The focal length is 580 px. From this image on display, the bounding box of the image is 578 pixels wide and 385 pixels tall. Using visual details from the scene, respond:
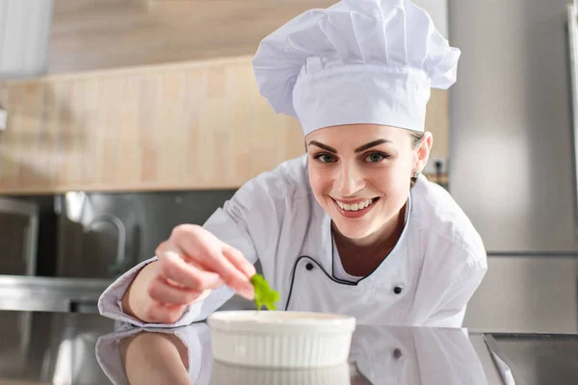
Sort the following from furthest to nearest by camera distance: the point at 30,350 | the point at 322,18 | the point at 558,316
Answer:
1. the point at 558,316
2. the point at 322,18
3. the point at 30,350

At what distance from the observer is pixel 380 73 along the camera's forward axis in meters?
0.93

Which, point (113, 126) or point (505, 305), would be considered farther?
point (113, 126)

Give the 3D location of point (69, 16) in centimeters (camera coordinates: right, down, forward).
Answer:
(-103, -82, 271)

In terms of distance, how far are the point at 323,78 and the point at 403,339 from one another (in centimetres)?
47

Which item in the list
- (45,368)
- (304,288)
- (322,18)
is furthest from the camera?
(304,288)

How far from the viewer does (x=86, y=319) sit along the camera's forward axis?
82cm

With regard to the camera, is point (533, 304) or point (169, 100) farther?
point (169, 100)

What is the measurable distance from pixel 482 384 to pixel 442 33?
1.84 m

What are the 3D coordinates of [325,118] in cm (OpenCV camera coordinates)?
(6, -12, 92)

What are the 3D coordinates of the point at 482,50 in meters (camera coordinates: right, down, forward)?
(0.68, -0.50, 2.03)

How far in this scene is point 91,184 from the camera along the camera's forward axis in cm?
245

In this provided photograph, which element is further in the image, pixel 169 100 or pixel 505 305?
pixel 169 100

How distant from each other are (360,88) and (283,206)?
0.31m

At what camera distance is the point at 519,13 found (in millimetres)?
2014

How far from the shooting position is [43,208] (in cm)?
270

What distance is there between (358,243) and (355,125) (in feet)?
0.93

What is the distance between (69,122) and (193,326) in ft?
6.52

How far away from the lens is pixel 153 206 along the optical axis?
2.50 m

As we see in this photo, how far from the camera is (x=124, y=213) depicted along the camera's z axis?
2.52m

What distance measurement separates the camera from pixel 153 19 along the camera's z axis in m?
2.54

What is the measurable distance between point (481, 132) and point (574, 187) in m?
0.35

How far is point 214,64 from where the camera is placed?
231 cm
